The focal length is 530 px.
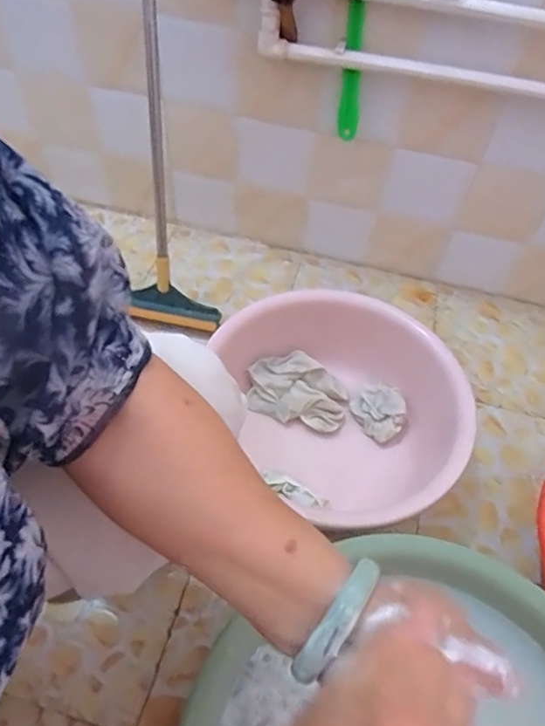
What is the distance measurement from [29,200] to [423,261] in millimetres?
965

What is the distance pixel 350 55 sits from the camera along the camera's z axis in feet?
2.59

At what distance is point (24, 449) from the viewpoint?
292mm

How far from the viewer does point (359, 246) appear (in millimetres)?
1123

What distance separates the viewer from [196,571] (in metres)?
0.32

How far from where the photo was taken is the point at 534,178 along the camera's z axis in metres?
0.89

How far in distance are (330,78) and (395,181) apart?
0.23m

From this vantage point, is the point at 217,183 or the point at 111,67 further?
the point at 217,183

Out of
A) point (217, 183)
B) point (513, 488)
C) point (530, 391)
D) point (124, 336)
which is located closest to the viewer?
point (124, 336)

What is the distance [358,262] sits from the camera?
1151 mm

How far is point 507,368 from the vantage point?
39.11 inches

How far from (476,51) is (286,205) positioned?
0.45m

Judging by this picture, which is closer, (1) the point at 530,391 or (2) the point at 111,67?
(2) the point at 111,67

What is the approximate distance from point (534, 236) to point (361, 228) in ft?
1.09

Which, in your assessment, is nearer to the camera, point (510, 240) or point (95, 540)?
point (95, 540)

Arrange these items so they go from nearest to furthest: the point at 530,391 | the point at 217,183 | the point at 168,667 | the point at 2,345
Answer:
the point at 2,345 < the point at 168,667 < the point at 530,391 < the point at 217,183

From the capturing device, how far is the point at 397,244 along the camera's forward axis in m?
1.09

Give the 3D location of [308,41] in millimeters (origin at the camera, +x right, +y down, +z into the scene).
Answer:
(56, -495, 789)

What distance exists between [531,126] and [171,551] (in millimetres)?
845

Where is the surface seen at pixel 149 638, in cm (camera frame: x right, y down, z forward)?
(-15.4, 34.6, 69.4)

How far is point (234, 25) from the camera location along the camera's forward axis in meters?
0.81

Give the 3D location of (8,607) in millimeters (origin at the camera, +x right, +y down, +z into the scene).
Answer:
(-131, 121, 276)

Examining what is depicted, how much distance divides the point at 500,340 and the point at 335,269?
366 millimetres
